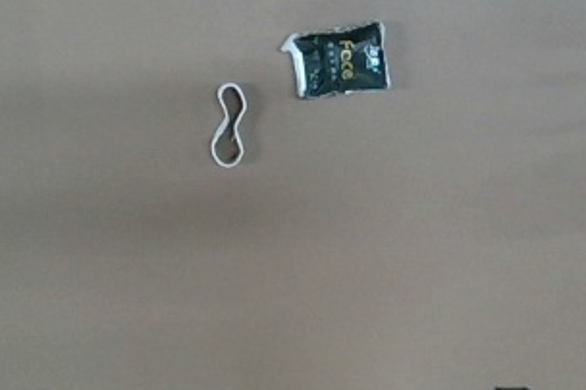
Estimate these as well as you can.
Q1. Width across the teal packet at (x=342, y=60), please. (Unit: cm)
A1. 7.0 cm.

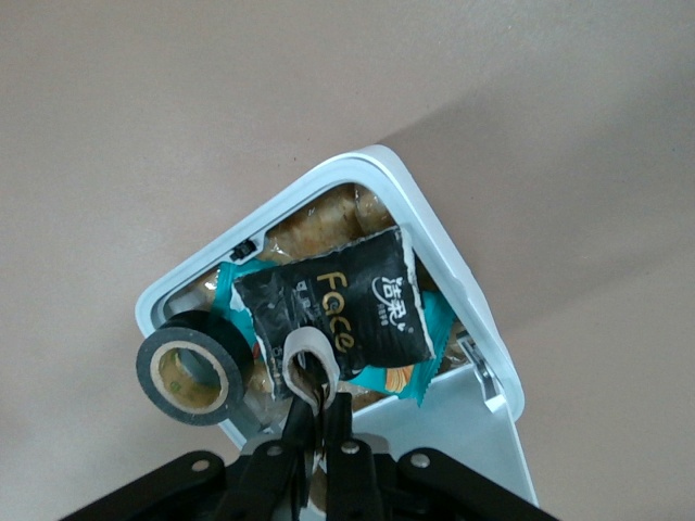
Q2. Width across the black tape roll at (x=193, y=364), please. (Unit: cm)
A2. 5.1 cm.

